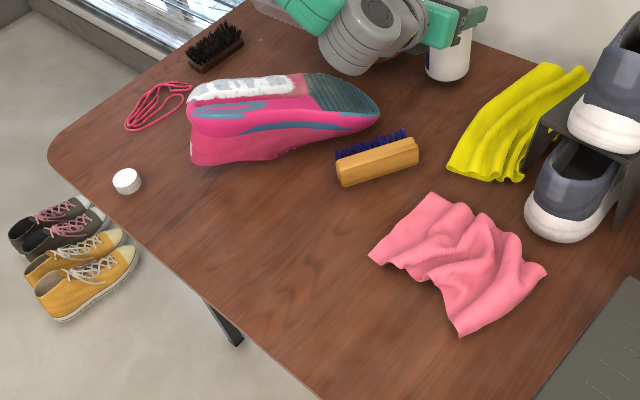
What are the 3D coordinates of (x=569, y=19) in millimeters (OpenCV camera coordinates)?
(369, -267, 816)

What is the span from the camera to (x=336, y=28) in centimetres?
61.6

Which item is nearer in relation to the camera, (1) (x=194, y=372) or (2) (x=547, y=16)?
(2) (x=547, y=16)

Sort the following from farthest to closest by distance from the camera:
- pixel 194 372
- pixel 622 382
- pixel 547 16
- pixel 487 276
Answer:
pixel 194 372, pixel 547 16, pixel 487 276, pixel 622 382

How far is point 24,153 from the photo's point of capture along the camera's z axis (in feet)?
6.732

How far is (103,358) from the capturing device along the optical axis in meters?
1.487

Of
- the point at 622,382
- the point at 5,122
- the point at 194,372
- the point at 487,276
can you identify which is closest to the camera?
the point at 622,382

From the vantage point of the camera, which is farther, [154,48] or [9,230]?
[154,48]

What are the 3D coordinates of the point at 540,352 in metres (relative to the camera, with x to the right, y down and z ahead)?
(0.233, 0.161, 0.583)

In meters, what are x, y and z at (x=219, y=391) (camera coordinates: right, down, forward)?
(-0.252, 0.480, 1.385)

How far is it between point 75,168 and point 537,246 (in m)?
0.679

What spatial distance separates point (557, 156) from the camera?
2.090ft

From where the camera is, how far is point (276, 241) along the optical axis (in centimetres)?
72.0

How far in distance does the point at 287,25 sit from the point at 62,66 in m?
1.726

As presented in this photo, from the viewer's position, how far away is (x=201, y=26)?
179.2cm

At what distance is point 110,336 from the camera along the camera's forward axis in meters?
1.525

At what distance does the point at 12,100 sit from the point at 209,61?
5.575 ft

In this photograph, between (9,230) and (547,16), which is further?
(9,230)

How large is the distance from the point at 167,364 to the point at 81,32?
5.385ft

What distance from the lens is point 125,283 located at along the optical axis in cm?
162.7

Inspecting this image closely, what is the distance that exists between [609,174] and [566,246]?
101 mm

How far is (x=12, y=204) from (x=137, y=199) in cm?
135.1

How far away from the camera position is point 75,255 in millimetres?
1617
